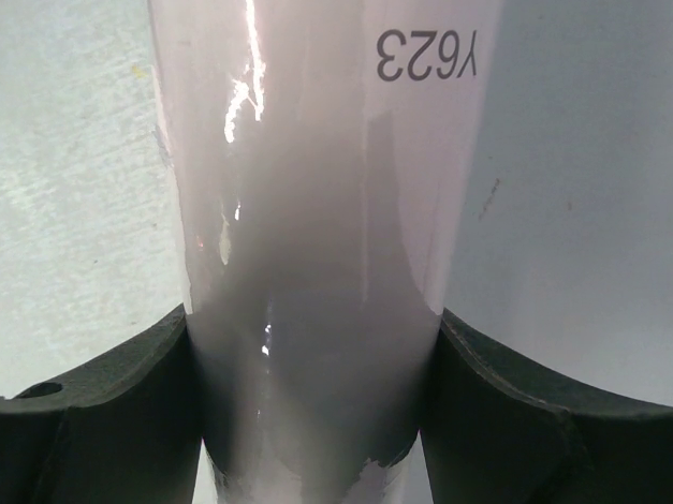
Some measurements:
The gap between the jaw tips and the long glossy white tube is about four inches.
